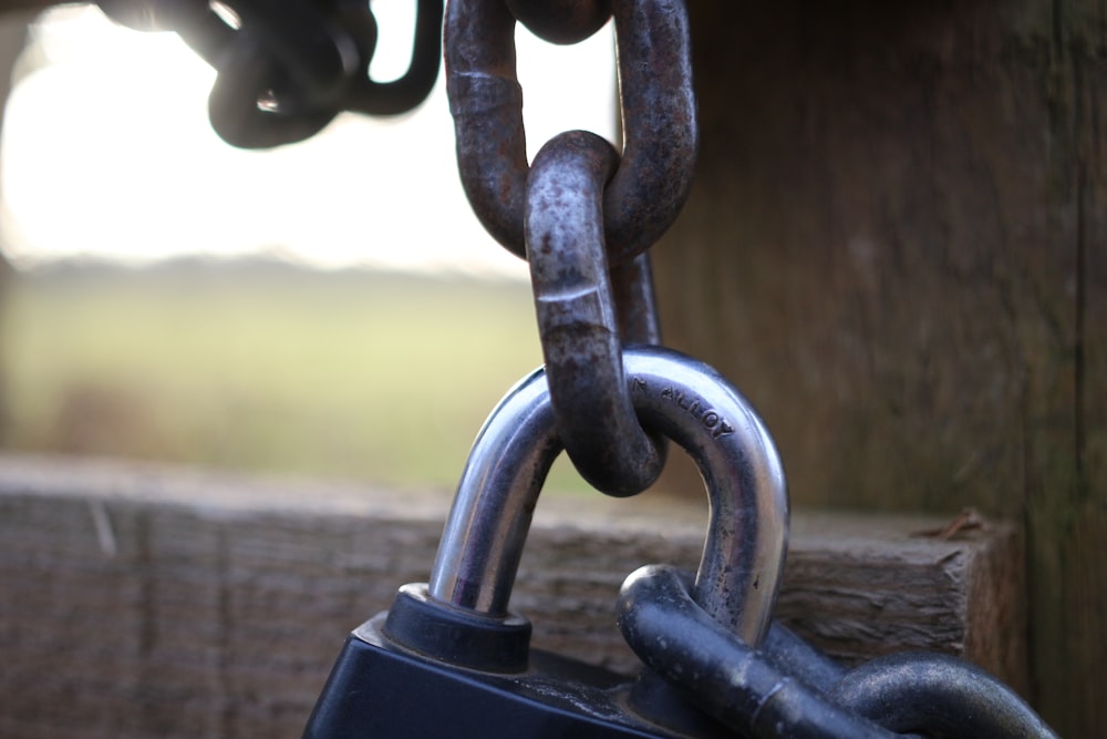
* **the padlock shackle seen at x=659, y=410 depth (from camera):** 20.8 centimetres
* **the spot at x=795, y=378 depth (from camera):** 27.3 centimetres
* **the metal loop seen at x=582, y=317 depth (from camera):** 19.4 centimetres
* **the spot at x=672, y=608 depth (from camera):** 19.9 centimetres
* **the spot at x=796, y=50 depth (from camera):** 26.8 centimetres
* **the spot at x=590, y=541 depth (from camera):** 26.2 centimetres
